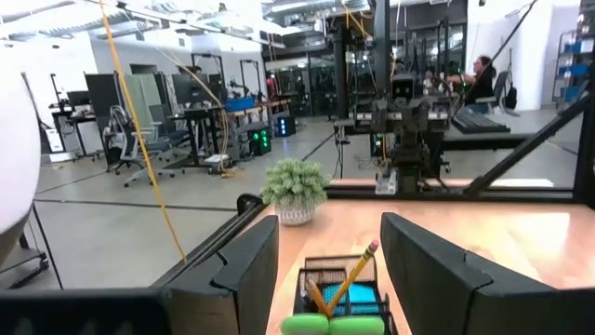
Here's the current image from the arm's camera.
Give me the depth of the organizer @ (339, 293).
1: 0.7 metres 2: 0.5 metres 3: 0.3 metres
Answer:
3: 0.3 metres
Is the gap between the camera and the point at (458, 197) smaller than 0.33 metres?
1: Yes 2: No
Answer:
2: No
what is distance of the point at (95, 110) to the camera
1: 5.0 metres 2: 2.6 metres
Answer:
1: 5.0 metres
What is the distance between the camera and the point at (129, 206)?
1: 7.3 metres 2: 3.7 metres
Answer:
2: 3.7 metres
The point at (79, 28) is less than 3 metres from camera, true?
1: Yes 2: No
Answer:
2: No
Depth estimate for the point at (488, 45), please.
1: 4.4 metres 2: 2.7 metres 3: 7.3 metres 4: 1.7 metres
Answer:
1: 4.4 metres
The point at (95, 110) from the organizer @ (339, 293), distance?
1: 5.9 metres 2: 42.8 metres 3: 11.5 metres 4: 22.1 metres
Answer:
1: 5.9 metres
